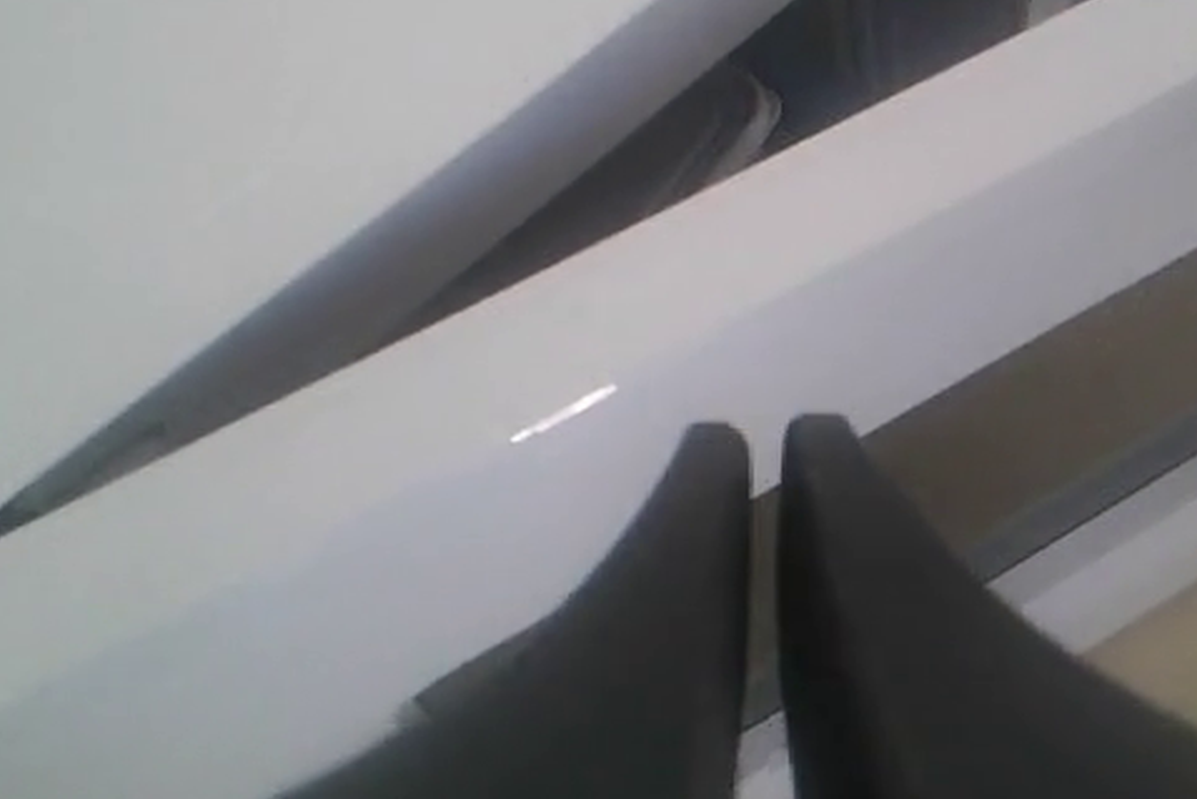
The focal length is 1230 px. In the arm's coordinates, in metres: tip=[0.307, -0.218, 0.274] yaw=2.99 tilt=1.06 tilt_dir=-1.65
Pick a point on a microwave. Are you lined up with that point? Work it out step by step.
Microwave: at (532, 81)
Going straight down, the gripper lands at: (822, 701)
Offset right in the image ≈ -0.052 m
Offset up in the image ≈ 0.120 m
Image right, in the arm's axes = (cos(yaw), sin(yaw)) = (cos(2.99), sin(2.99)) = (-0.989, 0.151)
Image up, in the arm's axes = (-sin(yaw), cos(yaw)) = (-0.151, -0.989)
Move = offset right × image right + offset up × image up = -0.052 × (-0.989, 0.151) + 0.120 × (-0.151, -0.989) = (0.033, -0.127) m
Target = tip + move = (0.307, -0.218) + (0.033, -0.127) = (0.340, -0.345) m
Length of the move = √(0.033² + (-0.127)²) = 0.131 m
Lined up (within 0.02 m)? 0.131 ≥ 0.02, so no
